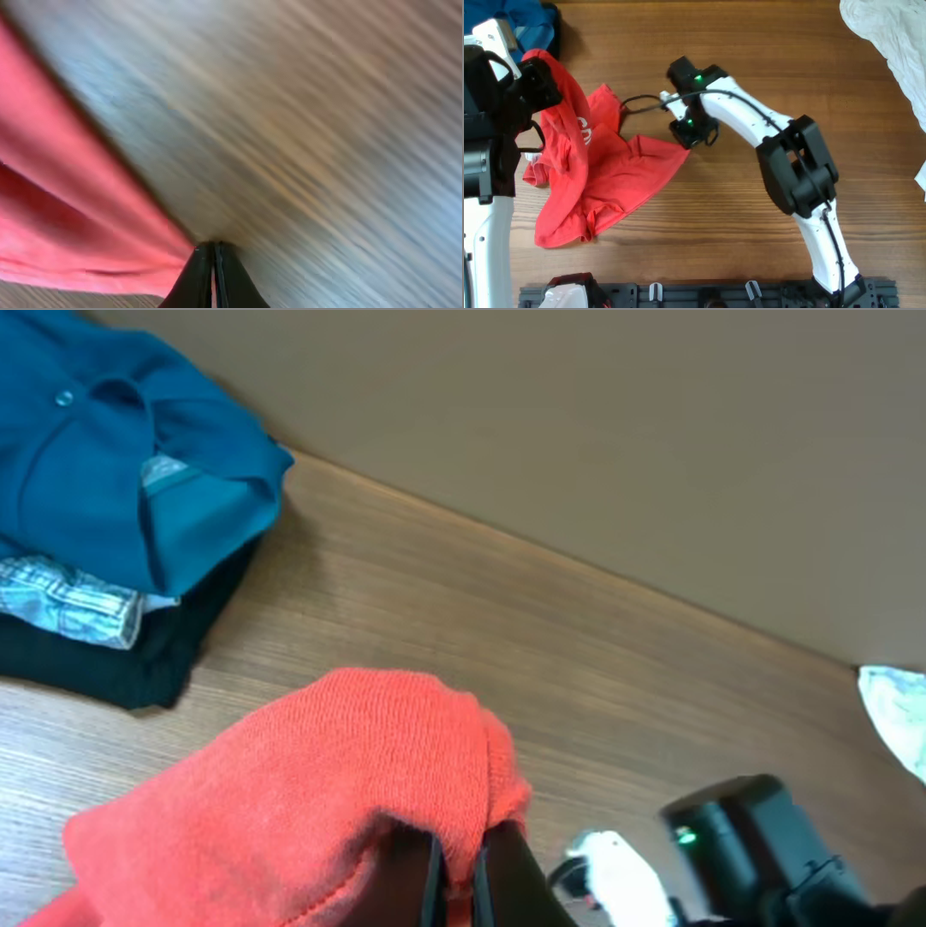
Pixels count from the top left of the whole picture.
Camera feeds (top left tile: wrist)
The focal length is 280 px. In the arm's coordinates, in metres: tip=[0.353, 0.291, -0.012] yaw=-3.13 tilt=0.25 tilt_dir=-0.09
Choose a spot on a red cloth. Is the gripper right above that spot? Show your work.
Red cloth: pixel (43, 214)
Going straight down, the gripper lands at: (220, 252)
Error right in the image ≈ -0.073 m
Error up in the image ≈ 0.003 m
Image right, in the arm's axes = (cos(yaw), sin(yaw)) = (cos(-3.13), sin(-3.13)) = (-1.000, -0.012)
Image up, in the arm's axes = (-sin(yaw), cos(yaw)) = (0.012, -1.000)
Move = error right · image right + error up · image up = -0.073 · (-1.000, -0.012) + 0.003 · (0.012, -1.000) = (0.073, -0.002) m
Goal = tip + move = (0.353, 0.291) + (0.073, -0.002) = (0.426, 0.289) m
Distance to move = √(0.073² + (-0.002)²) = 0.073 m
Lined up (within 0.02 m)? 0.073 ≥ 0.02, so no
